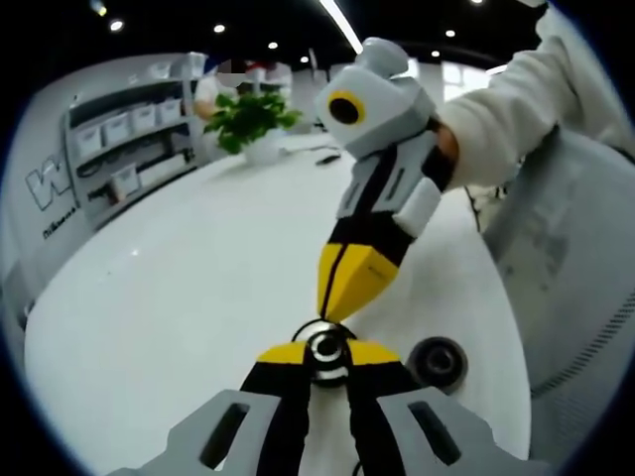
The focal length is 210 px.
### Determine whether pixel column 151, row 195 is positioned farther from the camera than the metal wheel at column 325, row 346.
Yes.

### Determine whether pixel column 207, row 128 is positioned farther from the camera than pixel column 164, row 316.
Yes.

### Determine whether pixel column 290, row 314 is positioned farther from the camera than pixel column 211, row 81.
No.

### Determine whether pixel column 284, row 110 is positioned farther from the camera than pixel column 175, row 107.
No.

### Measure pixel column 151, row 195 to the metal wheel at column 325, row 346, straight line.
106.8 cm.

